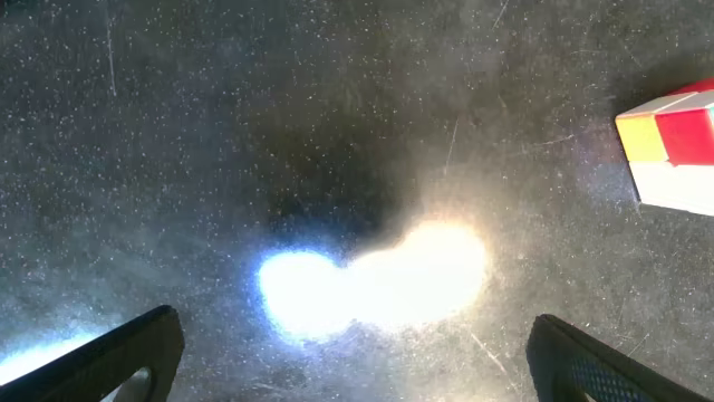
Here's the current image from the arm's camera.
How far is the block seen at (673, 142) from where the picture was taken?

About 16.2 centimeters from the camera.

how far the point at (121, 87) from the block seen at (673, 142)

Straight line: 26.0 centimeters.

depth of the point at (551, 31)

Estimated at 18.3 centimeters.

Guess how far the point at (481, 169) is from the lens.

19.0 centimeters, roughly.

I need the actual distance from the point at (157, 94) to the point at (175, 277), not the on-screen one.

It comes to 9.4 centimeters.

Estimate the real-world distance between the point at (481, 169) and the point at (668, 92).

That's roughly 10.5 centimeters.

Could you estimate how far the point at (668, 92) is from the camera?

18.8 centimeters or so.

